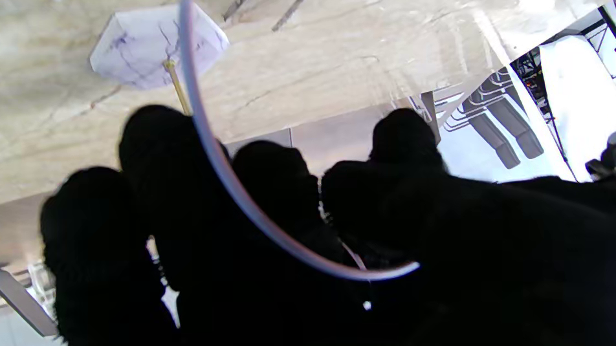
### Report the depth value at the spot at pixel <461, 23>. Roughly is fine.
~491 millimetres

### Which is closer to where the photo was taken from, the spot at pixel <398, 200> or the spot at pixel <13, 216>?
the spot at pixel <398, 200>

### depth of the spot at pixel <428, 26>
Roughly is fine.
~451 millimetres

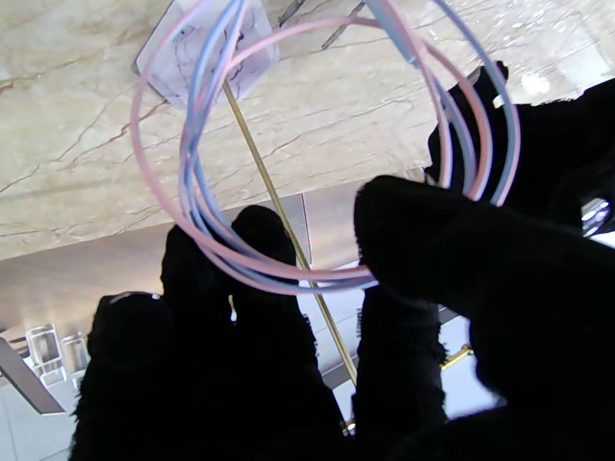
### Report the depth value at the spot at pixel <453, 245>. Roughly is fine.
~70 millimetres

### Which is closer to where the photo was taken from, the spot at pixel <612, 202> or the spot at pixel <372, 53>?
the spot at pixel <612, 202>

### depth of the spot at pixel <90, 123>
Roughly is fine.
~276 millimetres

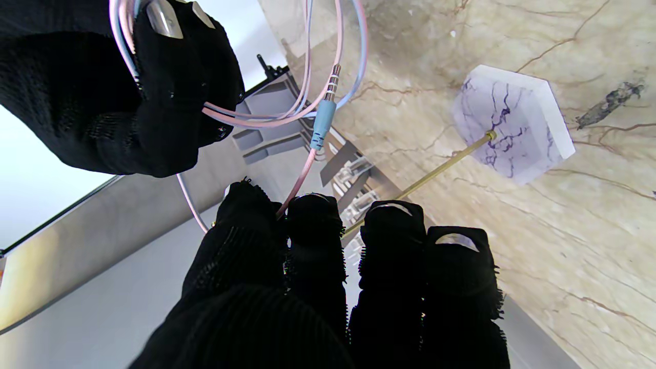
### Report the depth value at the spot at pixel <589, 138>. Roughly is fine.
~170 millimetres

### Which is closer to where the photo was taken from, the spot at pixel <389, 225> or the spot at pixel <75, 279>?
the spot at pixel <389, 225>

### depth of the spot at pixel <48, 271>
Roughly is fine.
~820 millimetres

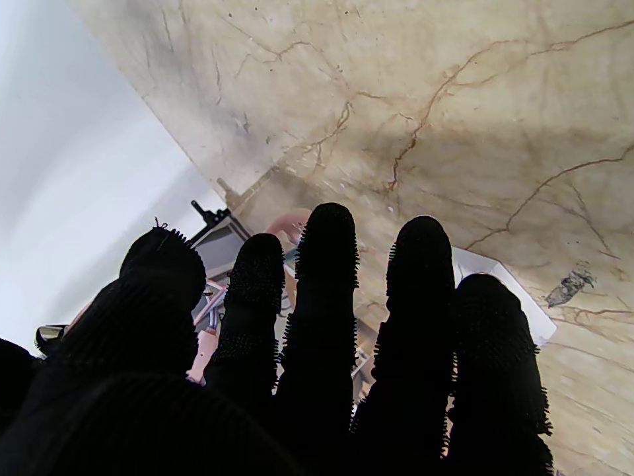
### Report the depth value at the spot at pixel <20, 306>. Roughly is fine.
~1374 millimetres

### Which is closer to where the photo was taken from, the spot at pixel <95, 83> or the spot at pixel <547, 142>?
the spot at pixel <547, 142>

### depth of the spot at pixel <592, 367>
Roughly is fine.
~206 millimetres

